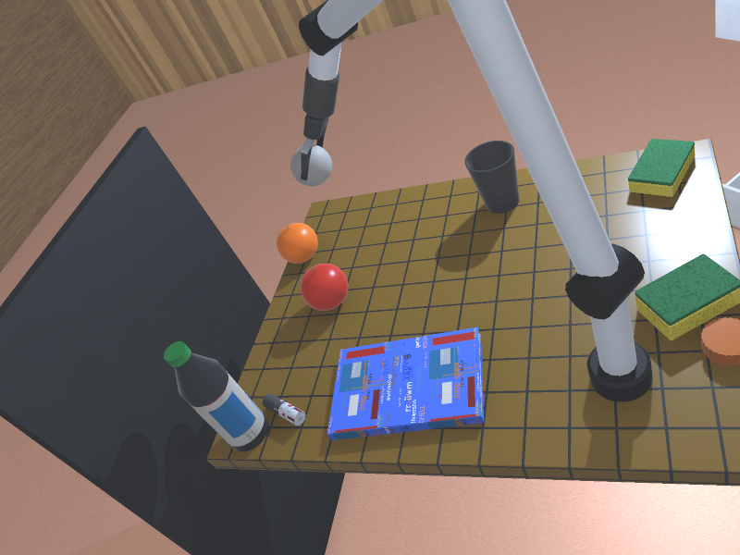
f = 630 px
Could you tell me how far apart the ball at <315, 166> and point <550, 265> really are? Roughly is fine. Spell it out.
thirty-eight centimetres
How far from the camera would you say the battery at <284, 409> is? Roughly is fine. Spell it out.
eighty-eight centimetres
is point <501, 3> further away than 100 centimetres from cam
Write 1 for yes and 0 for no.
0
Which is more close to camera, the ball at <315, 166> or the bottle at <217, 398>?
the bottle
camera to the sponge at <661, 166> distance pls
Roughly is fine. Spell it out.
ninety-three centimetres
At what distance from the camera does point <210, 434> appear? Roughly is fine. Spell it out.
one hundred thirty centimetres
